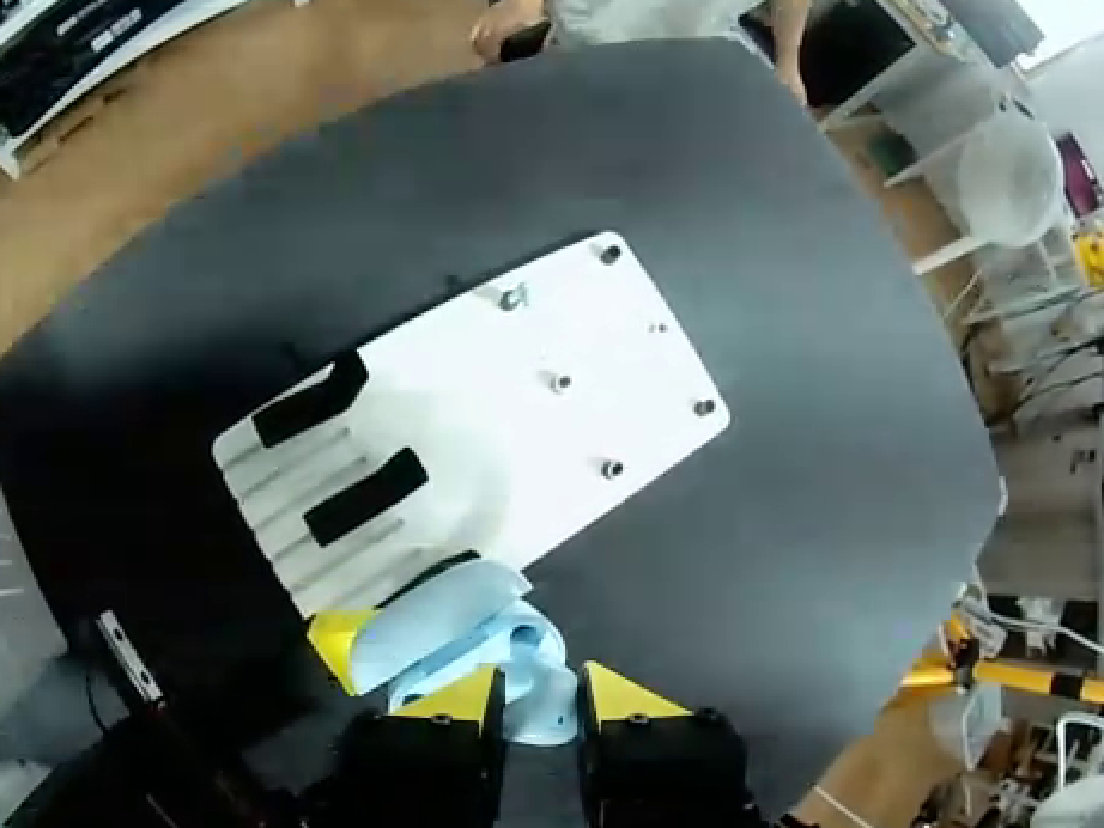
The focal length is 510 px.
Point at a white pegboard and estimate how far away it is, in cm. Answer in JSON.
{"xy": [542, 396], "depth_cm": 30.1}
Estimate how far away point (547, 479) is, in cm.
29.8
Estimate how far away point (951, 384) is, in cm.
45.0
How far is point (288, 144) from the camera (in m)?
0.269
